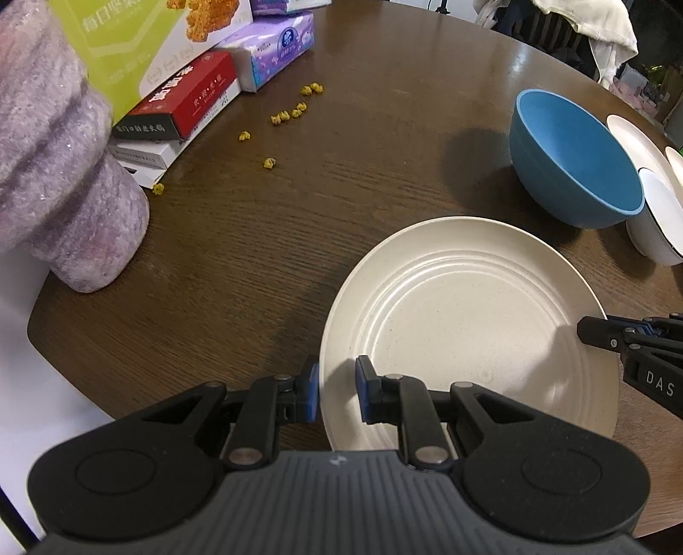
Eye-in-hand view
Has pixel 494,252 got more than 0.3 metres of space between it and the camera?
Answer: No
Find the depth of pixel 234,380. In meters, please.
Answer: Roughly 0.191 metres
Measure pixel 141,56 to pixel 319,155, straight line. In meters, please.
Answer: Roughly 0.195 metres
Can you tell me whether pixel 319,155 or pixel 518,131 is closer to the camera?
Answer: Pixel 518,131
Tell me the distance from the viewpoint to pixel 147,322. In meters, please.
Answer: Roughly 0.203 metres
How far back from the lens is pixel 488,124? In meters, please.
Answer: Roughly 0.295 metres
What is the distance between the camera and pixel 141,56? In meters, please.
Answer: Roughly 0.183 metres
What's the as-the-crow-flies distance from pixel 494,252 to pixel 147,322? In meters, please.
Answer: Roughly 0.250 metres
